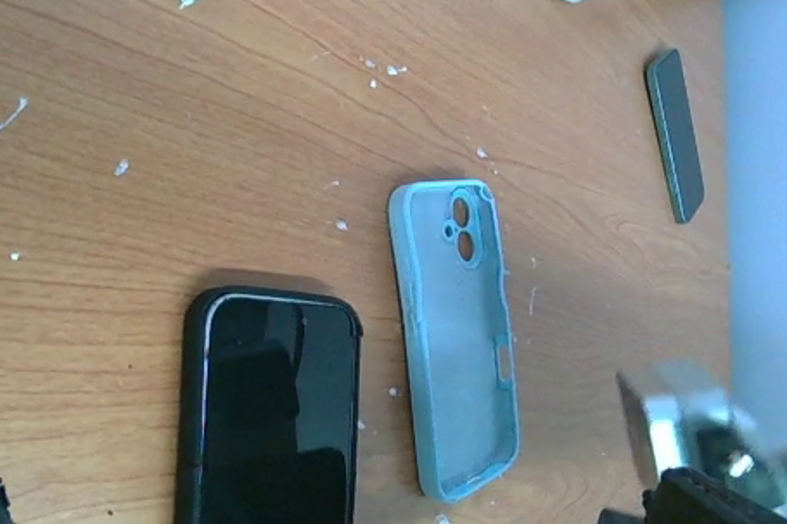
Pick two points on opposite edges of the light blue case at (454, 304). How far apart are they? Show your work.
Physical size ≈ 15.4 cm
Opposite edges: (440, 181), (476, 490)
Size in pixels = sqrt((476 - 440)^2 + (490 - 181)^2) = 311 px
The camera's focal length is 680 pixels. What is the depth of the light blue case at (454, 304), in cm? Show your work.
Distance from the camera = focal length * physical size / size in pixels = 680 * 15.4 / 311 = 33.7 cm
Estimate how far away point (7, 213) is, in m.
0.19
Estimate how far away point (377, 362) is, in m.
0.30
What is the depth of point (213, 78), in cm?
24.6
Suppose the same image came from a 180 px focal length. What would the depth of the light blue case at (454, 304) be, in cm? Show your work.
Distance from the camera = focal length * physical size / size in pixels = 180 * 15.4 / 311 = 8.9 cm
